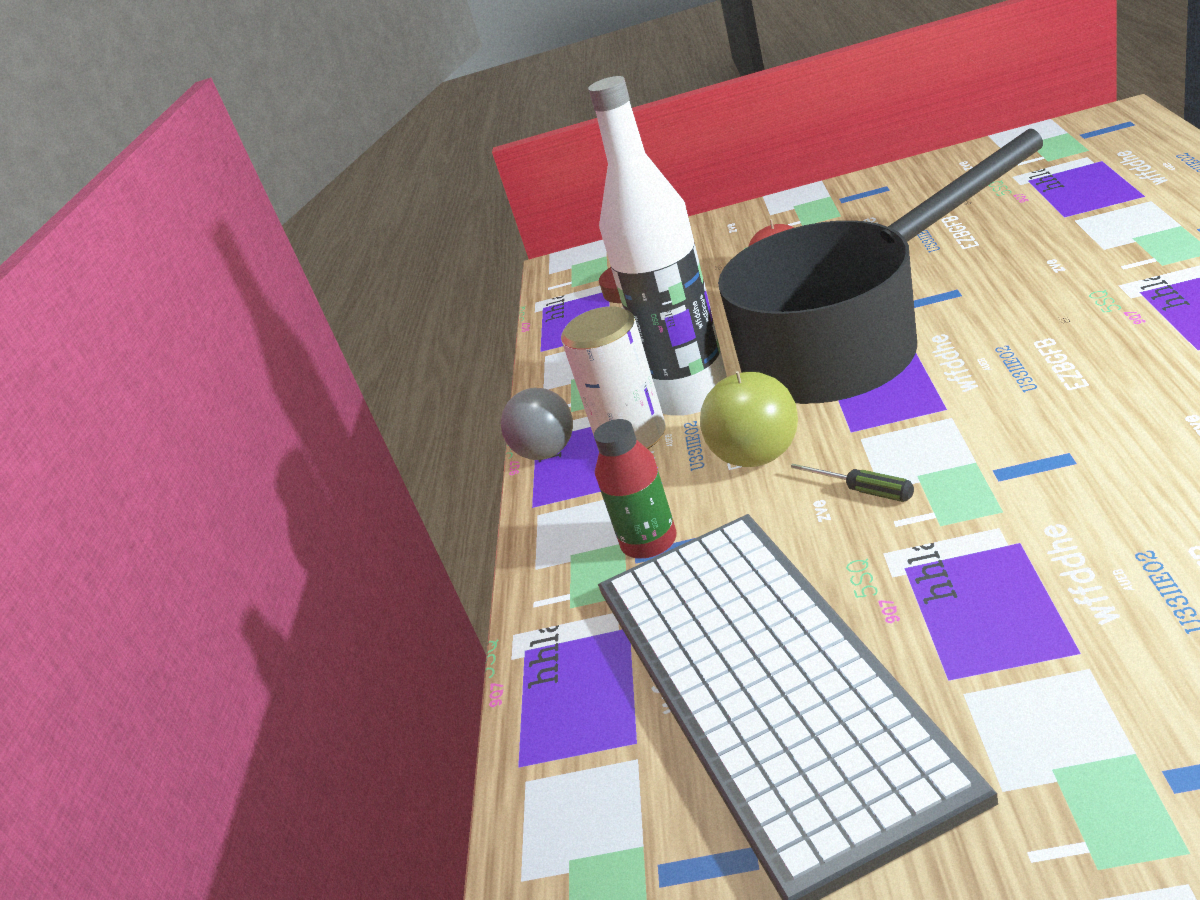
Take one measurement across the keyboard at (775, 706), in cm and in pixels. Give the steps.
True size ~ 13.1 cm
Opposite edges: (696, 754), (870, 651)
Apparent size = sqrt((870 - 696)**2 + (754 - 651)**2) = 202 px
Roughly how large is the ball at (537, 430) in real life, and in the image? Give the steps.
True size ~ 6.4 cm
Opposite edges: (537, 388), (537, 459)
Apparent size = 459 - 388 = 71 px
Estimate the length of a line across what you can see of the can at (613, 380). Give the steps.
True size ~ 6.3 cm
Opposite edges: (579, 391), (649, 370)
Apparent size = sqrt((649 - 579)**2 + (391 - 370)**2) = 73 px
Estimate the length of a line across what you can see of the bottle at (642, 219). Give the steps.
True size ~ 30.5 cm
Opposite edges: (607, 78), (691, 413)
Apparent size = sqrt((691 - 607)**2 + (413 - 78)**2) = 345 px
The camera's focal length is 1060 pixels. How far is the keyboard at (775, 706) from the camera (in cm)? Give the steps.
Depth = focal length * true size / apparent size = 1060 * 13.1 / 202 = 68.7 cm
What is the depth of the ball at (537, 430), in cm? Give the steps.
Depth = focal length * true size / apparent size = 1060 * 6.4 / 71 = 95.5 cm
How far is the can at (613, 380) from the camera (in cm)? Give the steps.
Depth = focal length * true size / apparent size = 1060 * 6.3 / 73 = 91.5 cm
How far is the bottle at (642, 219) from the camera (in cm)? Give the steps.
Depth = focal length * true size / apparent size = 1060 * 30.5 / 345 = 93.7 cm
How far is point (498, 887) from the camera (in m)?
0.63
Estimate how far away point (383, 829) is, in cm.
122.8
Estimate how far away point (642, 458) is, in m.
0.80
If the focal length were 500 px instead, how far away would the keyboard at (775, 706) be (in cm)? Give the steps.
Depth = focal length * true size / apparent size = 500 * 13.1 / 202 = 32.4 cm
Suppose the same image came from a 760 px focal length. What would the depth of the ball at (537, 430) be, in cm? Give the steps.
Depth = focal length * true size / apparent size = 760 * 6.4 / 71 = 68.5 cm
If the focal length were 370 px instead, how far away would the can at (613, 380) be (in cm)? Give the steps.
Depth = focal length * true size / apparent size = 370 * 6.3 / 73 = 31.9 cm
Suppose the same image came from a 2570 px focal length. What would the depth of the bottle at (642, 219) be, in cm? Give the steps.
Depth = focal length * true size / apparent size = 2570 * 30.5 / 345 = 227.2 cm
